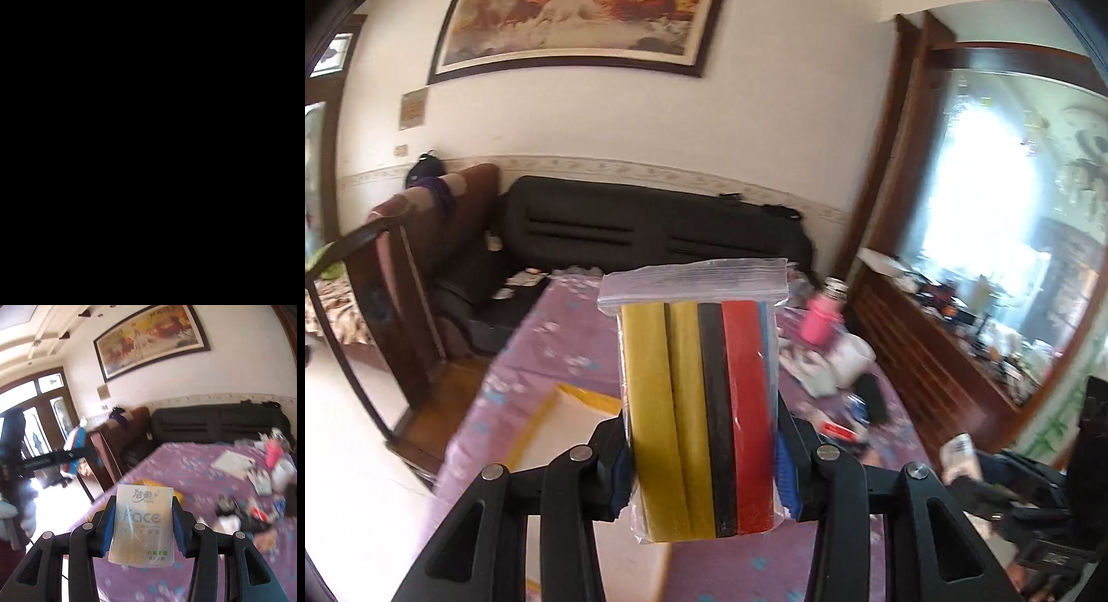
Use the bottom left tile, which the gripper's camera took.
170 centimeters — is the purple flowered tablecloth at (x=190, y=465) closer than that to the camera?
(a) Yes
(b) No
a
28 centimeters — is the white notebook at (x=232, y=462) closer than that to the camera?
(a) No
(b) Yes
a
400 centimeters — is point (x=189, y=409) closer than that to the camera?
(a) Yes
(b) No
a
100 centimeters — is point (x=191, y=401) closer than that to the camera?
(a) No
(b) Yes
a
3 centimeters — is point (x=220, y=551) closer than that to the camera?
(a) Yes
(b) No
b
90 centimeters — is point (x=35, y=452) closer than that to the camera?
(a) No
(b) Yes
a
